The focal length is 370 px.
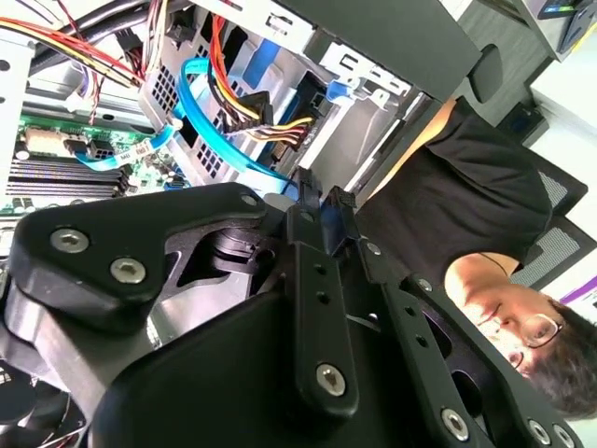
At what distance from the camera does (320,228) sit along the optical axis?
0.121 metres

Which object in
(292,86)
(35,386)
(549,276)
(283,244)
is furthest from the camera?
(549,276)

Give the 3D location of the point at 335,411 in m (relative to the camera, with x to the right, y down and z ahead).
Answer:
(0.006, 0.030, 0.059)

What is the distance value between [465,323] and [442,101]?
178mm

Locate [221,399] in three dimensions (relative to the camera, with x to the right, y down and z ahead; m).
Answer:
(-0.012, 0.029, 0.060)

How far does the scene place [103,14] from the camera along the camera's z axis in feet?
0.626

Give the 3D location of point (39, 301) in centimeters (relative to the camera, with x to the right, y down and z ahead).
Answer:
(-4.6, 1.4, 6.5)

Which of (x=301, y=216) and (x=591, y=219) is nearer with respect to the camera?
(x=301, y=216)

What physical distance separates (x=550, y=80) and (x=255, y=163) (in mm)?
3173

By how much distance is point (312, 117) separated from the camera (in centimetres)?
19.6

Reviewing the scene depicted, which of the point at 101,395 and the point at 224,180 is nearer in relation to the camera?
the point at 101,395

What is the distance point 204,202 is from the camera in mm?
98

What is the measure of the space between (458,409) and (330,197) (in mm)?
98

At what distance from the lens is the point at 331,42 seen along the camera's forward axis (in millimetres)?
154

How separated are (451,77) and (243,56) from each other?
0.414 ft

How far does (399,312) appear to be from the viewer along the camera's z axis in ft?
0.297

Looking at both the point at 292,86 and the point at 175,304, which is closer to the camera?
the point at 292,86

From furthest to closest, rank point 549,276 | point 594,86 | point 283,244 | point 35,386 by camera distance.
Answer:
point 594,86
point 549,276
point 35,386
point 283,244

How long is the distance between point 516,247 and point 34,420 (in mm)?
760

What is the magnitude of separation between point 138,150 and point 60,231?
0.212 m

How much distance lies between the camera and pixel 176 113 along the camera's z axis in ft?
0.811

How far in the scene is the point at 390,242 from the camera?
80.9 centimetres

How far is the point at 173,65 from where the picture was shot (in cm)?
26.2
